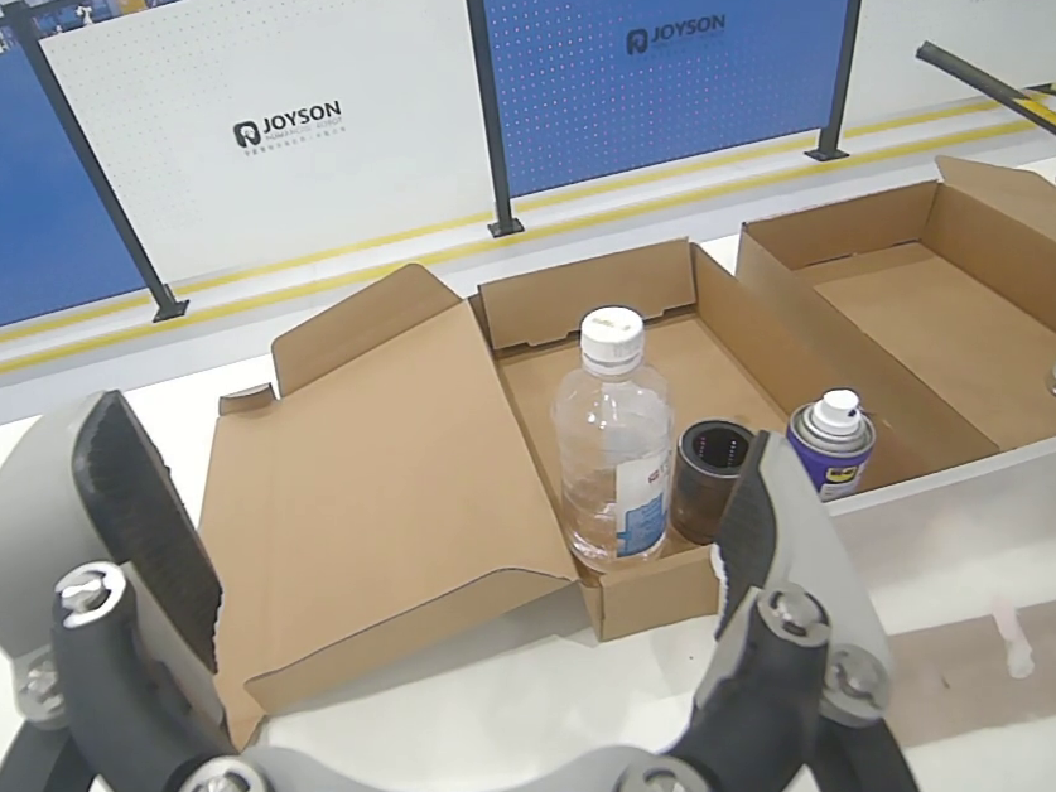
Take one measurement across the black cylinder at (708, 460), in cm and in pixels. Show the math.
Real span ≈ 8.1 cm
Endpoints: (679, 534), (724, 420)
Span in the image = √((724 − 679)² + (534 − 420)²) = 123 px
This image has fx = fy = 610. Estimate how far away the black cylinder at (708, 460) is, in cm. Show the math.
Depth = focal length × real span ÷ span in the image = 610 × 8.1 ÷ 123 = 40.2 cm
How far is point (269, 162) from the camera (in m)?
2.28
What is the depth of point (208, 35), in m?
2.00
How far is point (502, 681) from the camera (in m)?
0.36
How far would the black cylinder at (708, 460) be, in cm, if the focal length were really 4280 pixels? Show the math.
Depth = focal length × real span ÷ span in the image = 4280 × 8.1 ÷ 123 = 281.9 cm
